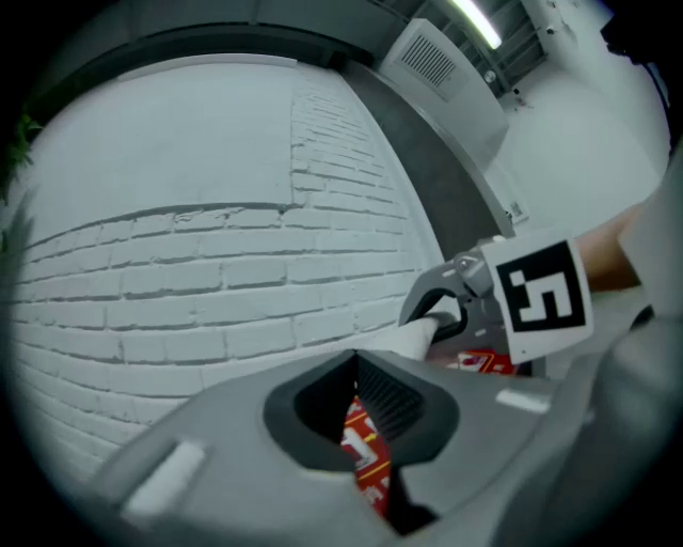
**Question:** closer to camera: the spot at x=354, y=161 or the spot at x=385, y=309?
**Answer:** The spot at x=385, y=309

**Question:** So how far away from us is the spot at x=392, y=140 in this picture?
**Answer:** 62.5 centimeters

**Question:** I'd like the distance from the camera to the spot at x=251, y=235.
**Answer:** 29.9 centimeters

